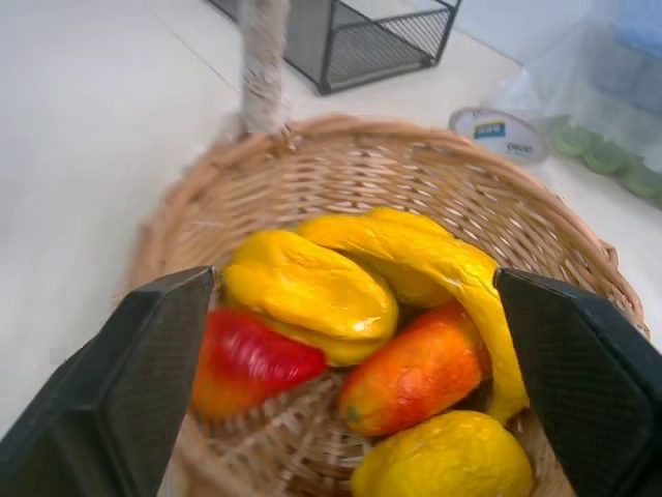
1. depth from camera for the small red-yellow mango at column 248, row 362
In centimeters, please. Tell me briefly.
16.9 cm.
2. What depth would a depth sensor at the camera report for the surface at column 518, row 280 (centimeters)? Tell me briefly.
I'd say 9.0 cm.
3. how much deeper in the frame is the surface at column 379, row 126 than the surface at column 261, row 364
In centimeters, please. Tell me briefly.
4.6 cm behind.
4. By how much does the camera's distance to the surface at column 596, row 94 exceed its distance to the surface at column 132, row 324 (centimeters)? Tell me briefly.
Approximately 32.6 cm.
5. If I'm looking through this camera, how far away is the surface at column 273, row 433 (centimeters)? Tell me briefly.
Estimated at 18.3 cm.
6. What distance is the surface at column 604, row 40 from the camera at (centimeters)? Tell me briefly.
It's about 37.3 cm away.
7. Checking: how far is the small red-yellow mango at column 248, row 362 from the surface at column 604, row 40 (centimeters)? Tell me briefly.
approx 42.9 cm
